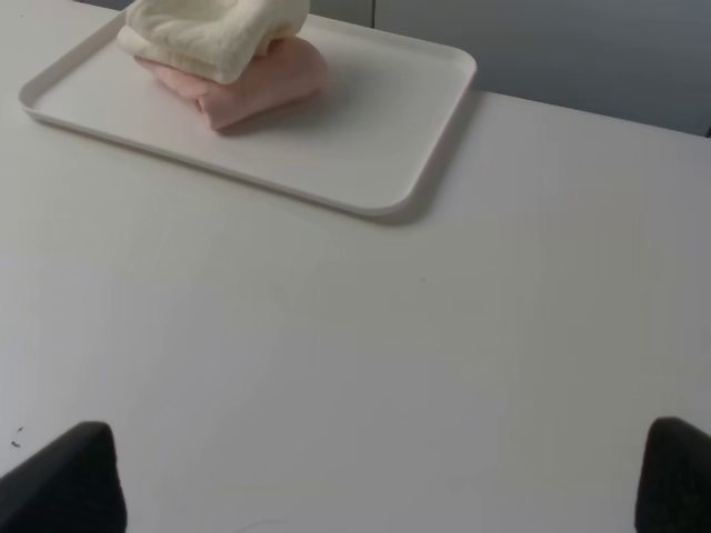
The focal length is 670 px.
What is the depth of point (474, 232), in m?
0.518
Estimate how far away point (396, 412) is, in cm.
41.0
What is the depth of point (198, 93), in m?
0.575
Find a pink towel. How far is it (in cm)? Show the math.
Location: (292, 72)
Edge pixels: (177, 93), (327, 73)
Size in pixels = sqrt((327 - 177)^2 + (93 - 73)^2) = 151 px
Physical size ≈ 13.8 cm
Depth = focal length * physical size / size in pixels = 670 * 13.8 / 151 = 61.2 cm
